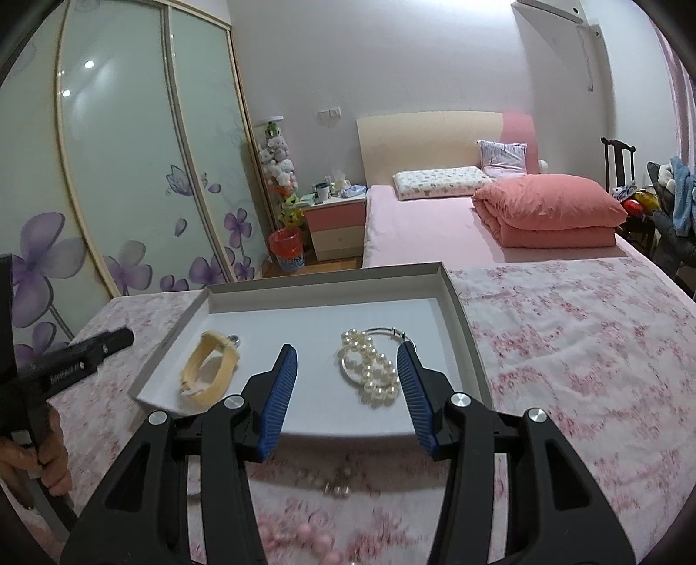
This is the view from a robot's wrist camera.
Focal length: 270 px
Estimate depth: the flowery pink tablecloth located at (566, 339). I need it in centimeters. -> Approximately 19.6 cm
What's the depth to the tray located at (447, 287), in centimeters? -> Approximately 27.3 cm
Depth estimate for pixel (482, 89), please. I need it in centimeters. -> Approximately 148.9 cm
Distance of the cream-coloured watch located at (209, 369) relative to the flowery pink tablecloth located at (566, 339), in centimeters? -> Approximately 36.9 cm
